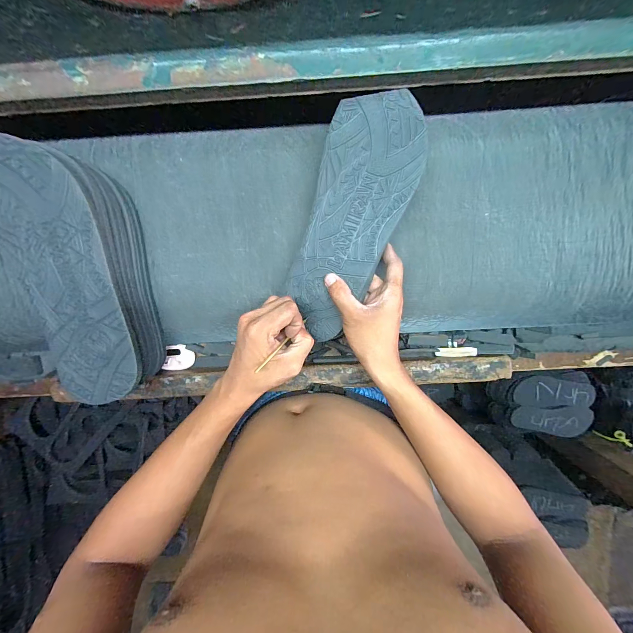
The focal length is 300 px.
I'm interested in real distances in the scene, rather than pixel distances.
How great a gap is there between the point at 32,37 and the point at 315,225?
292 millimetres

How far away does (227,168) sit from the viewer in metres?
0.391

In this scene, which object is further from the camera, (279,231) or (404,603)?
(279,231)

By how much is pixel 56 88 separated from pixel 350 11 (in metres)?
0.290

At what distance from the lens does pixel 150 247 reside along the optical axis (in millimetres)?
405

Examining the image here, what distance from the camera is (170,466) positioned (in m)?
0.324

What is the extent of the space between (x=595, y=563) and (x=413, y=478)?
2.046 m

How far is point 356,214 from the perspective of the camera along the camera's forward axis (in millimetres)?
337

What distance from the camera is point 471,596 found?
0.617 ft

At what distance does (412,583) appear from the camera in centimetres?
19.9

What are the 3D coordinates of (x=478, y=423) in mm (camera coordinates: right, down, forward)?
(643, 422, 1171)

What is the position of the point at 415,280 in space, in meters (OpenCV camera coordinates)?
(0.136, -0.050, 0.406)

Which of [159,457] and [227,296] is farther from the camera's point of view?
[227,296]

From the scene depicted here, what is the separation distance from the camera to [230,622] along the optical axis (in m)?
0.172

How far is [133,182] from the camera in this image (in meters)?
0.391

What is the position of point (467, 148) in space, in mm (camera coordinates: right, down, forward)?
(194, -216, 379)

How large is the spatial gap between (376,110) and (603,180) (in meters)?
0.317

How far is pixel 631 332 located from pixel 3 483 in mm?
1698

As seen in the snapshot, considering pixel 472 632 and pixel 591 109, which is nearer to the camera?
pixel 472 632

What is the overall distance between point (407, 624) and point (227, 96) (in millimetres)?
456

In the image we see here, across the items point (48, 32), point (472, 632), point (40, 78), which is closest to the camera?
point (472, 632)

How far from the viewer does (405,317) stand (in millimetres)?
411

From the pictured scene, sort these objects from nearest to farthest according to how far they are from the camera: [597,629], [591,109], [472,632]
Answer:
[472,632] < [597,629] < [591,109]
